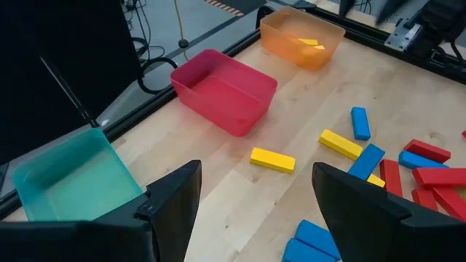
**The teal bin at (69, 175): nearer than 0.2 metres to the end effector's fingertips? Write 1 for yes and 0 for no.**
0

